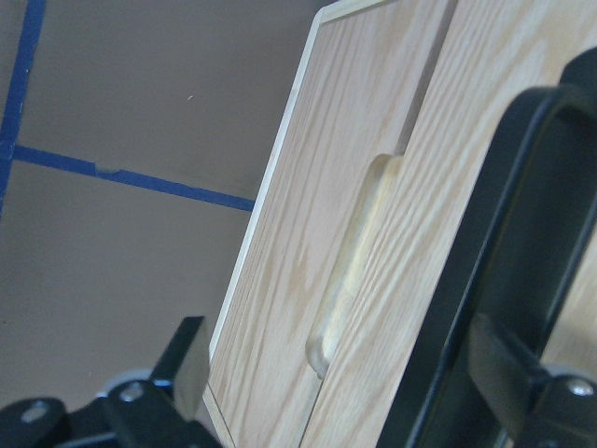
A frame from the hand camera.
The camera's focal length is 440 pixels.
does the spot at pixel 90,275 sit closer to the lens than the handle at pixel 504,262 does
no
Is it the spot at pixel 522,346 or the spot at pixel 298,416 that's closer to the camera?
the spot at pixel 522,346
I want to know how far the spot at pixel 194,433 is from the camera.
0.080 m
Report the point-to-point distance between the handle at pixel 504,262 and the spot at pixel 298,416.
0.163 m
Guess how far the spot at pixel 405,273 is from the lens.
0.199 m
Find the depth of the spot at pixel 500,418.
0.121 m
